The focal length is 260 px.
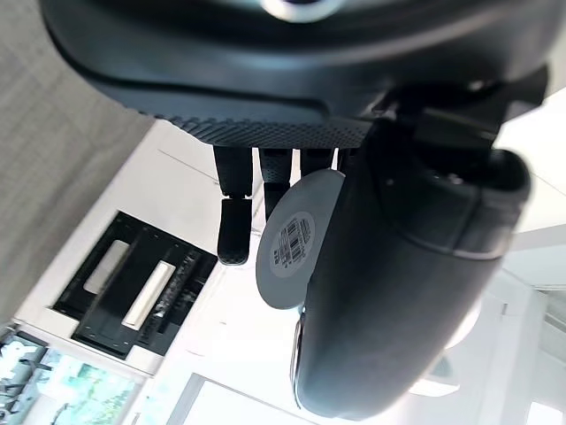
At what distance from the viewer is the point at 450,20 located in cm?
3.7

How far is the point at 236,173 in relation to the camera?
0.457ft

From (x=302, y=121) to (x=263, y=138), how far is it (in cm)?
3.4

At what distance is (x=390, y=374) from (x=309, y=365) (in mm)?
22

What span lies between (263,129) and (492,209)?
0.07 metres

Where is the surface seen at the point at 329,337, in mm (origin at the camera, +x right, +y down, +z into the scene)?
(8, 27, 64)

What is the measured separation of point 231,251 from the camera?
14.1 cm

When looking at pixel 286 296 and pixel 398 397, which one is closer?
pixel 398 397

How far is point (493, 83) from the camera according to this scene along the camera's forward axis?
0.144ft

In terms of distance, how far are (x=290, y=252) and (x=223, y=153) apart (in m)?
0.06

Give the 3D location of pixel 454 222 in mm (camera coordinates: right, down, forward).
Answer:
(26, -1, 44)

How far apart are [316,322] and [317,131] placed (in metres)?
0.06

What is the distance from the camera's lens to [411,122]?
46mm

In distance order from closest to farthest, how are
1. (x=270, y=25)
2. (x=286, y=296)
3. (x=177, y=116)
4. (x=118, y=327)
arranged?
(x=270, y=25), (x=177, y=116), (x=286, y=296), (x=118, y=327)

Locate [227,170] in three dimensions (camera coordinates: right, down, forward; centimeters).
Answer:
(-3.5, -2.9, 13.7)

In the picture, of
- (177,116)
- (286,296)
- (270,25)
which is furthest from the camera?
(286,296)

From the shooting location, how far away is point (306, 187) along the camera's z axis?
12.6 cm

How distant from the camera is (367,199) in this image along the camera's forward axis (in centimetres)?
4.9

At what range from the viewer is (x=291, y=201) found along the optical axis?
0.426 feet

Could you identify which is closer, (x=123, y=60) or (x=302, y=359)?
(x=123, y=60)

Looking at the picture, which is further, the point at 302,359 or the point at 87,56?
the point at 302,359

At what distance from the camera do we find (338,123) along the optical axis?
69 mm

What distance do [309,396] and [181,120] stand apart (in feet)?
0.28
